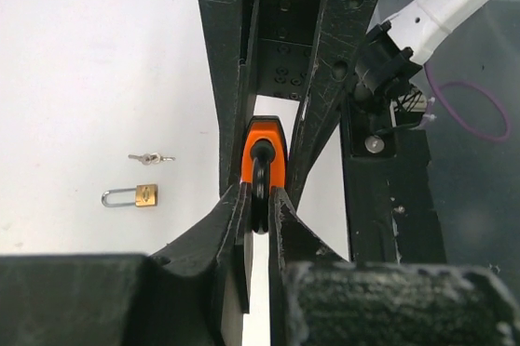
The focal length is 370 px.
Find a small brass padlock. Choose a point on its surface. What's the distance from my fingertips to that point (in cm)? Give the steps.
Where the fingertips would meet: at (262, 191), depth ~ 15.0 cm
Small brass padlock: at (145, 193), depth ~ 50.4 cm
Ahead = object depth - fingertip depth = 50.4 - 15.0 = 35.4 cm
Right of the fingertips ~ -17.2 cm
Down from the fingertips ~ 4.3 cm
Total distance = sqrt(ahead**2 + right**2 + down**2) = sqrt(35.4**2 + (-17.2)**2 + 4.3**2) = 39.6 cm
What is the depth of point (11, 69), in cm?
57.8
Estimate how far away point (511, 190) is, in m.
0.56
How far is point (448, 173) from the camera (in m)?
0.56
